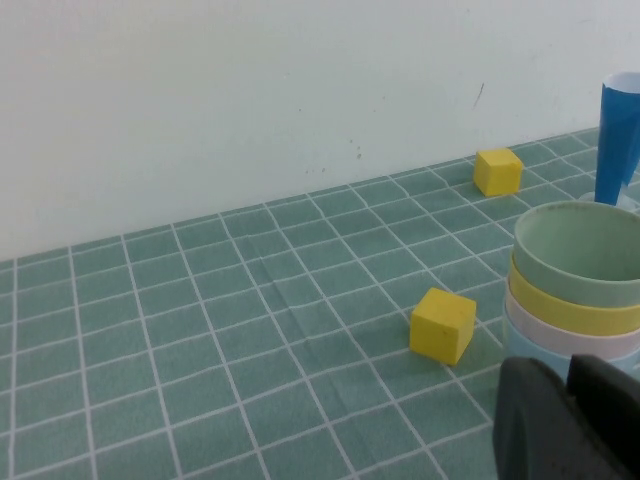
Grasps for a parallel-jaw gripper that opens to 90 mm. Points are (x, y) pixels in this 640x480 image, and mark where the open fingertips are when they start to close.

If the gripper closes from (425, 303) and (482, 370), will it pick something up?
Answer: Yes

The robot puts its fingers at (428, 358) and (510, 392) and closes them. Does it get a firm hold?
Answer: No

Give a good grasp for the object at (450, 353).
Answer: [[405, 324], [481, 350]]

